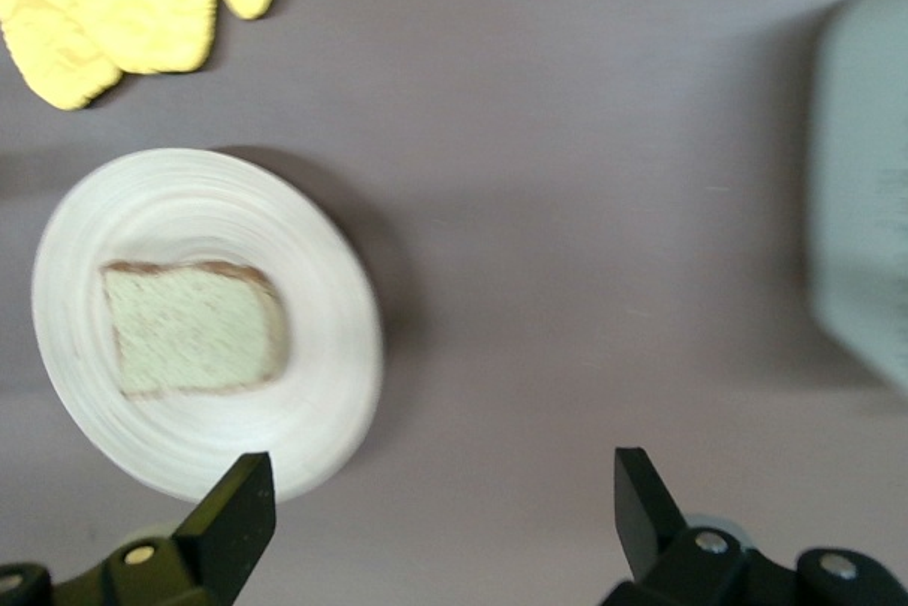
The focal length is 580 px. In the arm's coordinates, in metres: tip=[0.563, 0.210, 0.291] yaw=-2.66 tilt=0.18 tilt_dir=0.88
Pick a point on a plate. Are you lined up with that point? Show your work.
Plate: pixel (157, 205)
Spot straight below the gripper: (528, 255)
Error right in the image: about -0.284 m
Error up in the image: about 0.044 m
Image right, in the arm's axes = (cos(yaw), sin(yaw)) = (cos(-2.66), sin(-2.66)) = (-0.886, -0.463)
Image up, in the arm's axes = (-sin(yaw), cos(yaw)) = (0.463, -0.886)
Move = error right * image right + error up * image up = -0.284 * (-0.886, -0.463) + 0.044 * (0.463, -0.886) = (0.272, 0.093) m
New position = tip + move = (0.563, 0.210) + (0.272, 0.093) = (0.835, 0.303) m
Distance to move = sqrt(0.272^2 + 0.093^2) = 0.287 m
Lined up (within 0.02 m)? 0.287 >= 0.02, so no
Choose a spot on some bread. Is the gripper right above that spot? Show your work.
Bread: pixel (201, 325)
Spot straight below the gripper: (528, 255)
Error right in the image: about -0.259 m
Error up in the image: about -0.053 m
Image right, in the arm's axes = (cos(yaw), sin(yaw)) = (cos(-2.66), sin(-2.66)) = (-0.886, -0.463)
Image up, in the arm's axes = (-sin(yaw), cos(yaw)) = (0.463, -0.886)
Move = error right * image right + error up * image up = -0.259 * (-0.886, -0.463) + (-0.053) * (0.463, -0.886) = (0.205, 0.167) m
New position = tip + move = (0.563, 0.210) + (0.205, 0.167) = (0.768, 0.377) m
Distance to move = sqrt(0.205^2 + 0.167^2) = 0.264 m
Lined up (within 0.02 m)? 0.264 >= 0.02, so no
